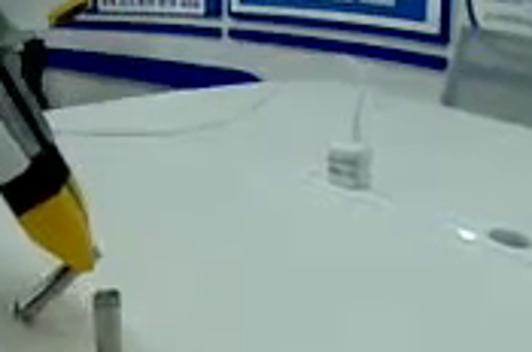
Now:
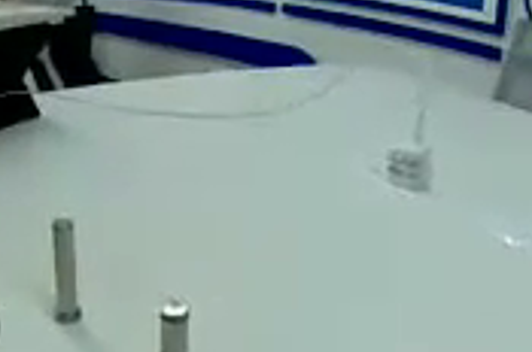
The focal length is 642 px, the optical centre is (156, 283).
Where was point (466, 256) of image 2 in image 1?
[408, 246]
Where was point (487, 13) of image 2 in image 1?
[431, 23]
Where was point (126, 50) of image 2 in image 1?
[75, 82]
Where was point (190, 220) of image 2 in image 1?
[131, 228]
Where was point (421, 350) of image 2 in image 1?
[363, 334]
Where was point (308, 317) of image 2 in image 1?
[248, 309]
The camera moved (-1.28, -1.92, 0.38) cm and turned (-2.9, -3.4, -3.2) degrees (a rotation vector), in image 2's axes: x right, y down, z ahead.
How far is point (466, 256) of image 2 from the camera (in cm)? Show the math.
Match in image 1: (408, 246)
Lens distortion: too large to triangulate
Depth: about 44.2 cm
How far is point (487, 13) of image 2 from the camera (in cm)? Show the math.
Match in image 1: (431, 23)
Lens distortion: too large to triangulate
Depth: about 196.2 cm
